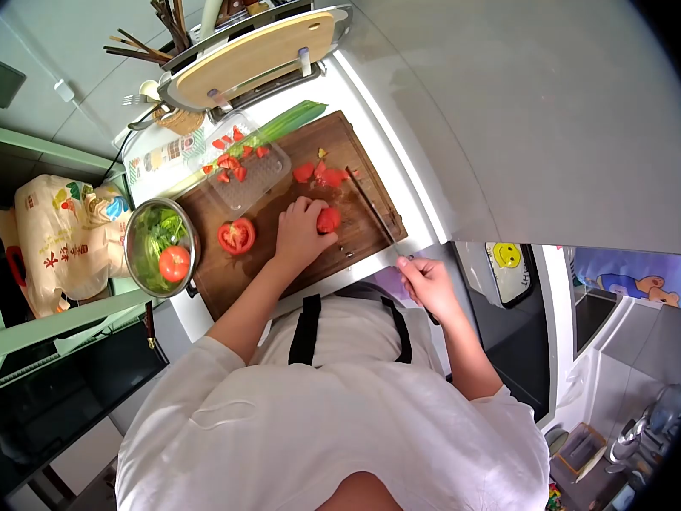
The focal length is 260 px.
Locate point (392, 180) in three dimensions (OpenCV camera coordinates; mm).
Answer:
(106, -150, 505)

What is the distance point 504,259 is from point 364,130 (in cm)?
61.4

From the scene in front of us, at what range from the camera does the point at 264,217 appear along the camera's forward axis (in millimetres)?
489

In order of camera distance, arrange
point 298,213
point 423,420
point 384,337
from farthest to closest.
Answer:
point 298,213 > point 384,337 > point 423,420

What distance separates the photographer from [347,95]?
0.49 m

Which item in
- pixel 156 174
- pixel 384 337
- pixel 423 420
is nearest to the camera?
pixel 423 420

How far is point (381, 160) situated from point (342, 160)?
80mm

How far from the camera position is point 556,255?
0.54m

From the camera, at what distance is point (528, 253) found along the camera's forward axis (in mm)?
637

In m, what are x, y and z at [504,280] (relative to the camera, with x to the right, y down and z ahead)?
(0.558, 0.086, 0.760)

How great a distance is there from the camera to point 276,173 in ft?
1.59

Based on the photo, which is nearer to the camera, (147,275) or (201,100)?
(201,100)

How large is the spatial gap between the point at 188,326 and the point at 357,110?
60.2 cm

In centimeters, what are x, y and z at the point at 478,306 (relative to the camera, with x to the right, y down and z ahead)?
(70.1, 25.4, 118.1)

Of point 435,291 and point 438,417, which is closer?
point 438,417

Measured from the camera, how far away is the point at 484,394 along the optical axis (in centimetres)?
32.6

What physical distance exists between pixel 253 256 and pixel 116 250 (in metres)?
0.34

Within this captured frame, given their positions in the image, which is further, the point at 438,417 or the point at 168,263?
the point at 168,263

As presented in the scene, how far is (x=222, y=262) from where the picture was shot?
0.49 meters

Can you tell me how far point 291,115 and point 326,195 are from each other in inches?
7.23

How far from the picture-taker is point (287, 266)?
0.40 metres

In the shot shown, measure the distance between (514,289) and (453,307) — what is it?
21.12 inches

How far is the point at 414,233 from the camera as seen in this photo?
1.686 feet
